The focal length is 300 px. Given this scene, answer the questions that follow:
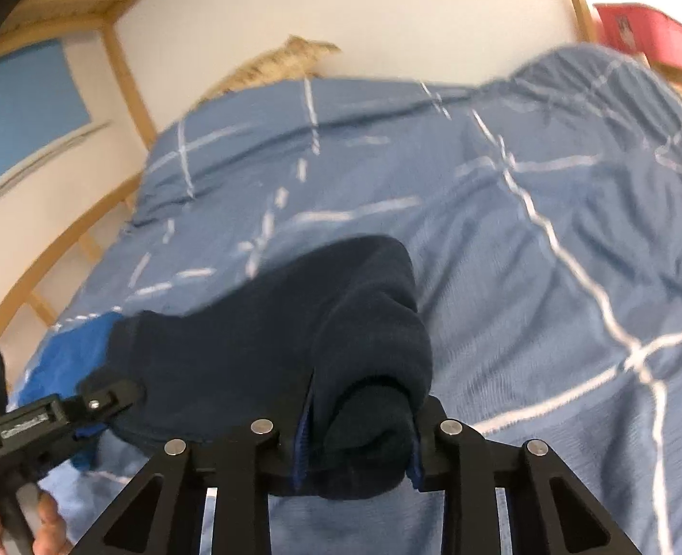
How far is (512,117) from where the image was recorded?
0.401 m

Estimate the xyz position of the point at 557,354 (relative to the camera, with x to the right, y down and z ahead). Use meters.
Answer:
(0.127, 0.044, 0.136)

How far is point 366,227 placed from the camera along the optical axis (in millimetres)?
304

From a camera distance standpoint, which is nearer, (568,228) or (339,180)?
(568,228)

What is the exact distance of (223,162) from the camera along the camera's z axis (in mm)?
622

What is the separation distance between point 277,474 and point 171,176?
775 mm

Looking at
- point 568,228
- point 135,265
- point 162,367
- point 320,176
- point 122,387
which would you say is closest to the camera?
point 122,387

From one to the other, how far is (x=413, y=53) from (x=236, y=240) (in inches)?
34.95

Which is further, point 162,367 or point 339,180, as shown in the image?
point 339,180

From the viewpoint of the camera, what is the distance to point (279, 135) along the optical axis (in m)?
0.611

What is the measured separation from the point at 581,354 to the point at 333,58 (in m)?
1.058

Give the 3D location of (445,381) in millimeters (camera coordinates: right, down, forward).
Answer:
(57, 57, 150)

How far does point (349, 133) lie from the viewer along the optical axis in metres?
0.614

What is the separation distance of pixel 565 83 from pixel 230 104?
0.869 metres

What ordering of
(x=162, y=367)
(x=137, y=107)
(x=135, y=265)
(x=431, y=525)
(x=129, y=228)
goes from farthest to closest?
1. (x=137, y=107)
2. (x=129, y=228)
3. (x=135, y=265)
4. (x=162, y=367)
5. (x=431, y=525)

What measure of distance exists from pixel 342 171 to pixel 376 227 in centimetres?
13.0

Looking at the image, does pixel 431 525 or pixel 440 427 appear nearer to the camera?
pixel 440 427

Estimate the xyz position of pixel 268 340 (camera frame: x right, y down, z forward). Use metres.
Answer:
(-0.044, 0.037, 0.171)

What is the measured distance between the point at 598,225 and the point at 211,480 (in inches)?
12.87

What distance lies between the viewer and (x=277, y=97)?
0.606m

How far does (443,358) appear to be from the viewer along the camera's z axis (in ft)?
0.534

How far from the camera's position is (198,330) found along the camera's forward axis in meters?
0.194

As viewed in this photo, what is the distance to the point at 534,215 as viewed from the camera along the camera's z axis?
23.9cm
